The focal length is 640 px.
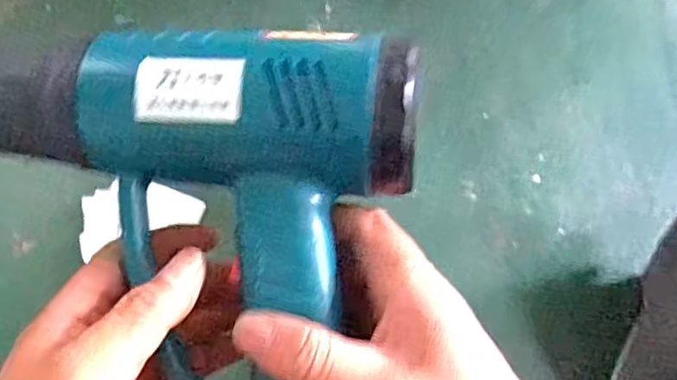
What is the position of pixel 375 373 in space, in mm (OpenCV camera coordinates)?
(14, 70, 242)

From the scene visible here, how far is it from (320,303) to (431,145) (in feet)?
1.758

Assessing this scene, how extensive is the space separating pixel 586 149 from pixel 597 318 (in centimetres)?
20.7

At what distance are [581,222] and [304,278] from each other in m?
0.562

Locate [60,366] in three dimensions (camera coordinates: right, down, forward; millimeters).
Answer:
(-108, 69, 241)

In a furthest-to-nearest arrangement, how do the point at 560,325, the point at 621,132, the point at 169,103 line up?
the point at 621,132, the point at 560,325, the point at 169,103

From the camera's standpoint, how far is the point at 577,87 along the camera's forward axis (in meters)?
0.827

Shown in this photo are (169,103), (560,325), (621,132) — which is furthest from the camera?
(621,132)

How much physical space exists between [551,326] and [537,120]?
253 millimetres

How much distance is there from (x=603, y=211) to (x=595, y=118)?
125 millimetres

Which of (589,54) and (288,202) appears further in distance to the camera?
(589,54)

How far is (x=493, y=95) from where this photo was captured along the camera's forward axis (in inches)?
32.21

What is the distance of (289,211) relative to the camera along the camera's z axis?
28.7cm

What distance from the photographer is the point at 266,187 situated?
0.289 metres

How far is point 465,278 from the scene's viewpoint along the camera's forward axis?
0.752 metres

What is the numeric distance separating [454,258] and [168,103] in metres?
0.543

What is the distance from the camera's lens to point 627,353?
700 millimetres

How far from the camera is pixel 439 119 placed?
0.798 m

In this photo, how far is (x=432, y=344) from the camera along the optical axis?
24.9 centimetres

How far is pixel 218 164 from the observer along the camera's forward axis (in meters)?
0.291

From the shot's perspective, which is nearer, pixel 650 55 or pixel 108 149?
pixel 108 149

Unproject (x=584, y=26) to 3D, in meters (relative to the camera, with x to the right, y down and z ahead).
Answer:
(0.322, -0.215, 0.861)

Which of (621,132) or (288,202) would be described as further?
(621,132)
